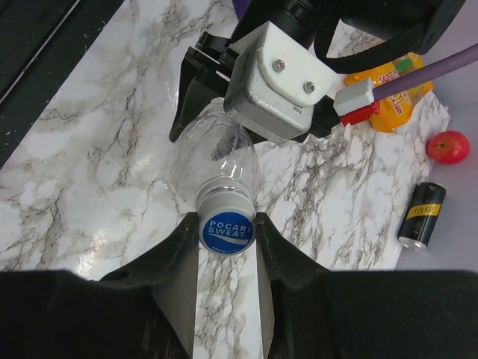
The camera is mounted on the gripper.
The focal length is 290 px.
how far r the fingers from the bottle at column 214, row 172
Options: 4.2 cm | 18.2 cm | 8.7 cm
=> 4.2 cm
